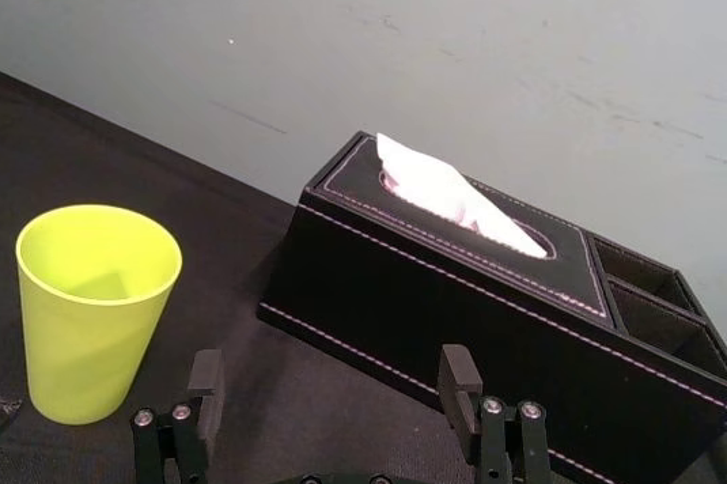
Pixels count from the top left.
Q1. the yellow-green cup @ <98, 310>, width
1: 2.7 cm
2: 5.5 cm
A1. 2

Q2. At what distance from the camera does the yellow-green cup @ <98, 310> appear?
1: 37.7 cm
2: 19.1 cm
A2. 2

Q3. From end to end, how long is the yellow-green cup @ <98, 310>?
1: 9.5 cm
2: 2.3 cm
3: 4.6 cm
A3. 1

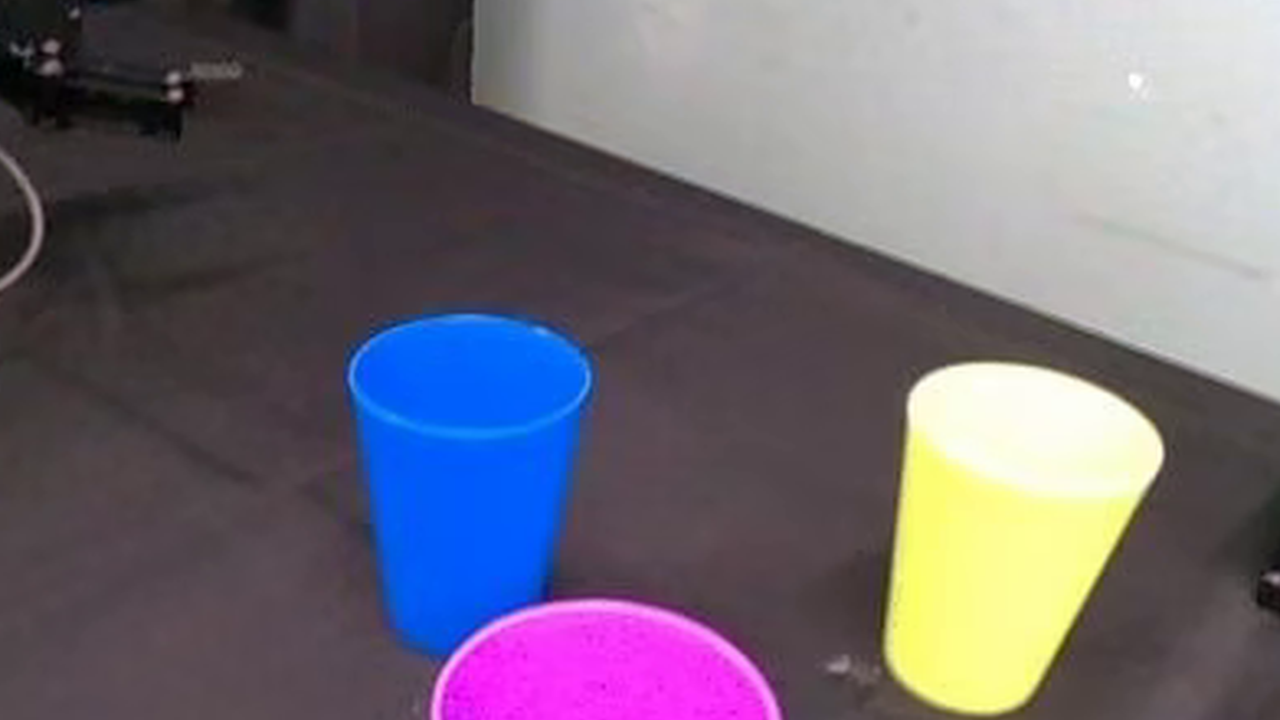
Q4. At what distance from the camera does the yellow-green cup @ <1023, 531> appear?
1: 15.9 cm
2: 22.4 cm
3: 44.5 cm
4: 31.5 cm
A4. 4

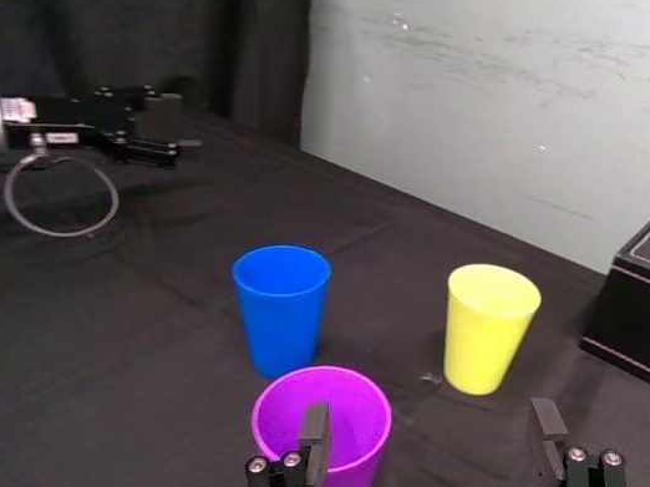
Q5. At what distance from the camera does the yellow-green cup @ <491, 325> appear?
1: 32.0 cm
2: 58.9 cm
3: 17.4 cm
4: 9.5 cm
A5. 1

